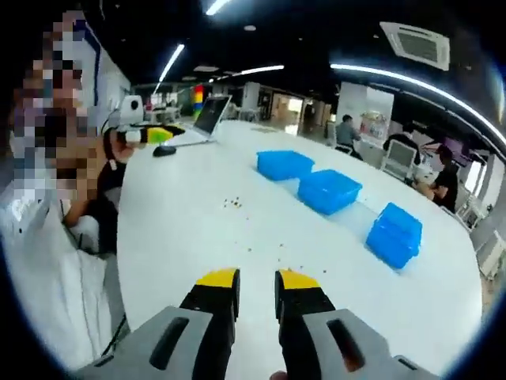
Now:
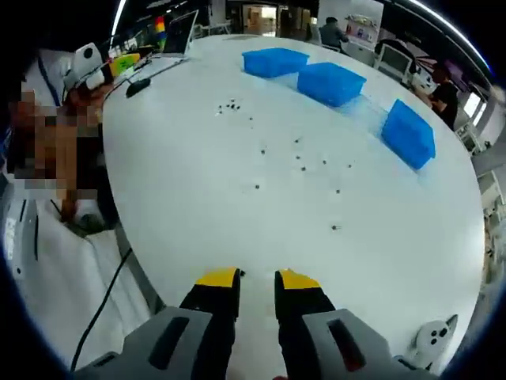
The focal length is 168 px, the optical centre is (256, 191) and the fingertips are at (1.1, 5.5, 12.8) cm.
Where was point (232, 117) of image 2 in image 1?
[231, 213]
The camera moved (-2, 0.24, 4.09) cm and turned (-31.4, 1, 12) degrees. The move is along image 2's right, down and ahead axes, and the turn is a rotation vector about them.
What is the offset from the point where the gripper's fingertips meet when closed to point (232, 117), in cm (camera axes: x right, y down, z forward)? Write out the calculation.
Match in image 1: (231, 213)
Lens distortion: too large to triangulate
Estimated depth ≈ 26.4 cm
Right of the camera ≈ -4.2 cm
Down from the camera ≈ -12.6 cm
From the fingertips = (right, down, depth) − fingertips = (-4.2, -12.6, 26.4) − (1.1, 5.5, 12.8) = (-5.3, -18.1, 13.6) cm
Between the fingers? no
